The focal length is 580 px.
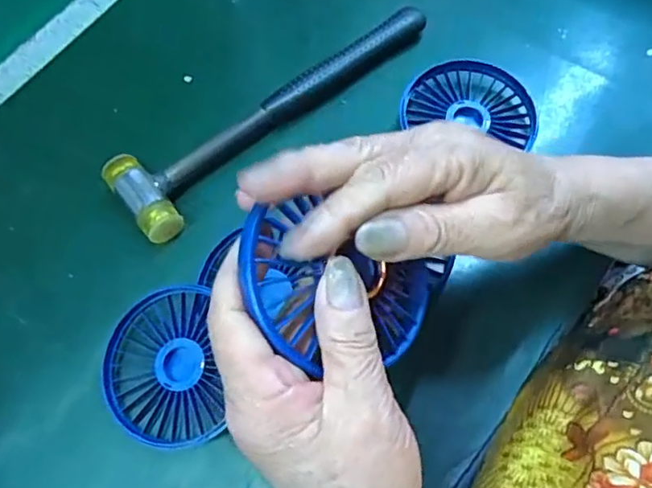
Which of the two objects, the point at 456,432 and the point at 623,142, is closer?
the point at 456,432

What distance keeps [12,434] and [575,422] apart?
0.979 feet

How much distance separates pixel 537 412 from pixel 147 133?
0.30 meters

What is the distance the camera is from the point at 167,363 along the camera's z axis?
32.6cm

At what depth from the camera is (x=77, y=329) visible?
0.35 metres

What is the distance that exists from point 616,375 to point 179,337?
22.5cm

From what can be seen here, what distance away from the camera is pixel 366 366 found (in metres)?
0.21

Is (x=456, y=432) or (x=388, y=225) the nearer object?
(x=388, y=225)

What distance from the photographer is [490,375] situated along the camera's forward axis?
331mm

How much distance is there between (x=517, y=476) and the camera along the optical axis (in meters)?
0.24

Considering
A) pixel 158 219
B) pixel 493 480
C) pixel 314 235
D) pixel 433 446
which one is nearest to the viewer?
pixel 314 235

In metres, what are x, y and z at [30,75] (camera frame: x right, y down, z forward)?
(-0.216, -0.123, 0.428)

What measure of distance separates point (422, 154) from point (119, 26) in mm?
299

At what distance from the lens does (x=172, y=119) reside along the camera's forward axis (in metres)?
0.41

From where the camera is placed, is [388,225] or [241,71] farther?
[241,71]

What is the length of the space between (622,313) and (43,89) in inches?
15.53

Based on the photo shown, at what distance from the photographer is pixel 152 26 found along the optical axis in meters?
0.43

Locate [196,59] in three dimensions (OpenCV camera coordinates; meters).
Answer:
(-0.094, -0.134, 0.422)

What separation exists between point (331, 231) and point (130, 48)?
0.29 meters

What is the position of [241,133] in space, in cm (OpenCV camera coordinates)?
(-5.5, -7.2, 37.8)

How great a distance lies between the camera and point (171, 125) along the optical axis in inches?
15.93

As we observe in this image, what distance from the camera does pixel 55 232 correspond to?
378 millimetres

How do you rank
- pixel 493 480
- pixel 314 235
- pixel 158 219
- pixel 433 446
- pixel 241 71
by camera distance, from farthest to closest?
pixel 241 71, pixel 158 219, pixel 433 446, pixel 493 480, pixel 314 235
